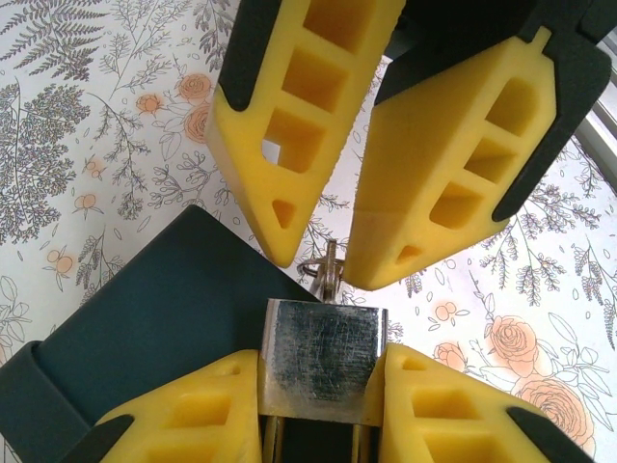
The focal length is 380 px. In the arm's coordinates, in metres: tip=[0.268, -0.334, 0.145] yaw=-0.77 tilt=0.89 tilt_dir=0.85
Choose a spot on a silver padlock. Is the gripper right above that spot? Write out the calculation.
Silver padlock: at (324, 341)
Spot straight below the gripper: (318, 369)
Offset right in the picture ≈ 0.001 m
Offset up in the picture ≈ 0.004 m
Picture right, in the arm's axes = (cos(yaw), sin(yaw)) = (cos(-0.77), sin(-0.77)) = (0.718, -0.696)
Picture up, in the arm's axes = (-sin(yaw), cos(yaw)) = (0.696, 0.718)
Move = offset right * picture right + offset up * picture up = 0.001 * (0.718, -0.696) + 0.004 * (0.696, 0.718) = (0.004, 0.002) m
Target = tip + move = (0.268, -0.334) + (0.004, 0.002) = (0.272, -0.332) m
Distance to move = sqrt(0.004^2 + 0.002^2) = 0.004 m
Lined up (within 0.02 m)? 0.004 < 0.02, so yes
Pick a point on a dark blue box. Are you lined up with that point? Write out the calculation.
Dark blue box: at (145, 328)
Spot straight below the gripper: (318, 369)
Offset right in the picture ≈ -0.049 m
Offset up in the picture ≈ 0.011 m
Picture right, in the arm's axes = (cos(yaw), sin(yaw)) = (cos(-0.77), sin(-0.77)) = (0.718, -0.696)
Picture up, in the arm's axes = (-sin(yaw), cos(yaw)) = (0.696, 0.718)
Move = offset right * picture right + offset up * picture up = -0.049 * (0.718, -0.696) + 0.011 * (0.696, 0.718) = (-0.028, 0.042) m
Target = tip + move = (0.268, -0.334) + (-0.028, 0.042) = (0.240, -0.292) m
Distance to move = sqrt((-0.028)^2 + 0.042^2) = 0.050 m
Lined up (within 0.02 m)? 0.050 >= 0.02, so no
